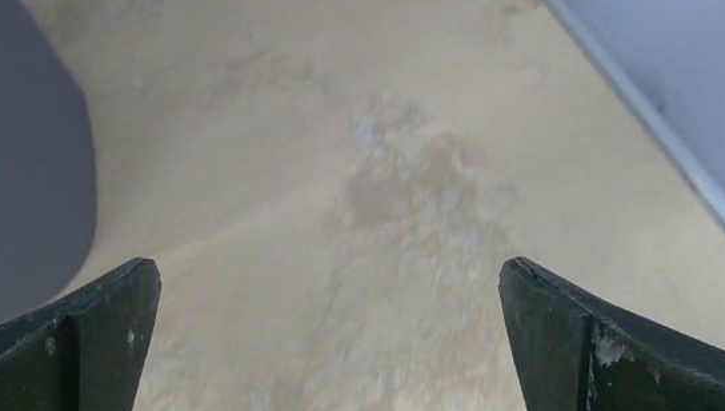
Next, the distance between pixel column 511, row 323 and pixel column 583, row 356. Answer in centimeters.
around 4.2 cm

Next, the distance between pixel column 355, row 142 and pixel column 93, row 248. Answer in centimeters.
around 17.6 cm

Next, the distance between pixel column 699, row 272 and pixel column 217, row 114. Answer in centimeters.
around 30.4 cm

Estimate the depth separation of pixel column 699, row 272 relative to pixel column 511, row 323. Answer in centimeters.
around 16.6 cm

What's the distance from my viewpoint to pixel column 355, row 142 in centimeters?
around 36.9 cm

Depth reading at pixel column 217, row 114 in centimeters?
around 38.8 cm

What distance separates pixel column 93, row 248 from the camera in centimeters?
around 34.9 cm

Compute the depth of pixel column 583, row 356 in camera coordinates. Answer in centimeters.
around 10.4 cm

